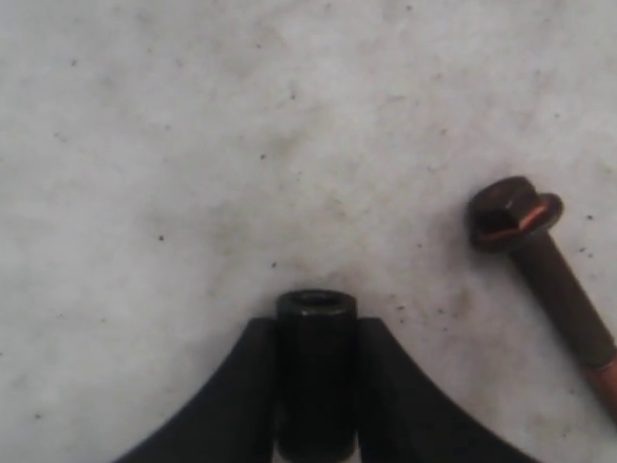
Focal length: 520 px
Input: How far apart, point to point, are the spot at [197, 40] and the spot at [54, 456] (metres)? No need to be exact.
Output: Approximately 0.10 m.
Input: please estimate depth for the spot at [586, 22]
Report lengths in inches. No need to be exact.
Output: Approximately 5 in.
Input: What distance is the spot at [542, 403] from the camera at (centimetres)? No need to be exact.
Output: Approximately 13 cm.
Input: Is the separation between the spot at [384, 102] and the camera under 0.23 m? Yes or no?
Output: Yes.
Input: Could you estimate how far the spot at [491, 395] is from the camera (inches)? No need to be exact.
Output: Approximately 5 in.
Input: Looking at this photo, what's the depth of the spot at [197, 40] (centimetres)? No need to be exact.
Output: Approximately 11 cm.
